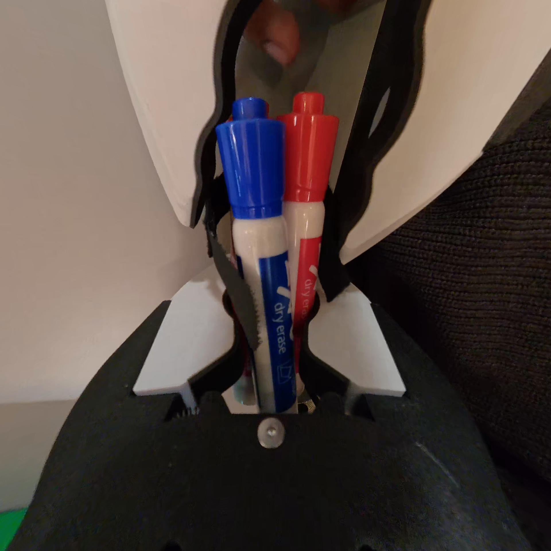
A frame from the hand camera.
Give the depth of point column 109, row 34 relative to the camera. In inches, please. ~4.0 inches
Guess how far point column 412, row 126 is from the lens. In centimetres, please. ~5.6 centimetres
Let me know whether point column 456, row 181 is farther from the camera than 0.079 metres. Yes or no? yes
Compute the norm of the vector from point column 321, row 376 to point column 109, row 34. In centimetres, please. ~16.6 centimetres
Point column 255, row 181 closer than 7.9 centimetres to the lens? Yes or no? yes
